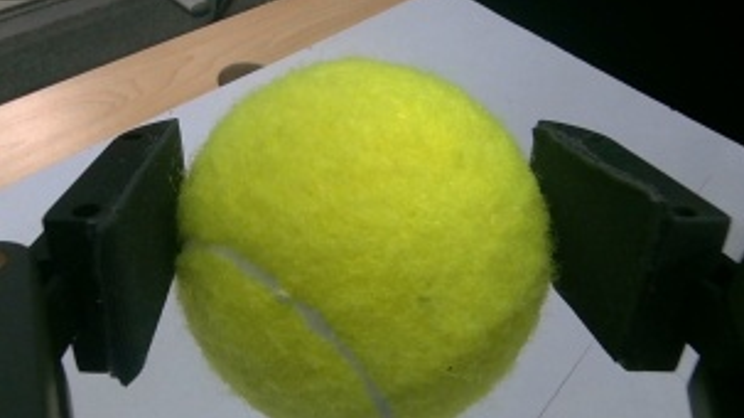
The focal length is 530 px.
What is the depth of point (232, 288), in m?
0.089
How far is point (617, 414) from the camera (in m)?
0.271
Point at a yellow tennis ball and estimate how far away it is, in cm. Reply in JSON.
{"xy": [362, 244], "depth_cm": 8.1}
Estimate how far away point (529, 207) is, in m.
0.094
